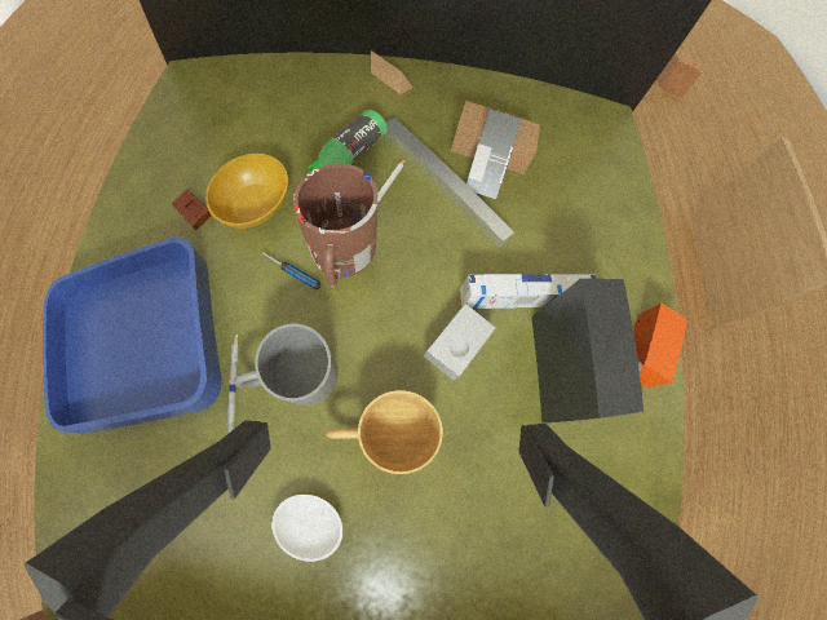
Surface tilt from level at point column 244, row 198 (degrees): 1 degree
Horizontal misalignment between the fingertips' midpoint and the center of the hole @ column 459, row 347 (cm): 13.1 centimeters
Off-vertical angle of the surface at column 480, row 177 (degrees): 48 degrees
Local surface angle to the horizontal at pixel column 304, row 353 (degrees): 0 degrees
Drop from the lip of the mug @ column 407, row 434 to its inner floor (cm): 6.7 centimeters
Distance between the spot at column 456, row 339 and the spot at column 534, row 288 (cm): 11.3 centimeters
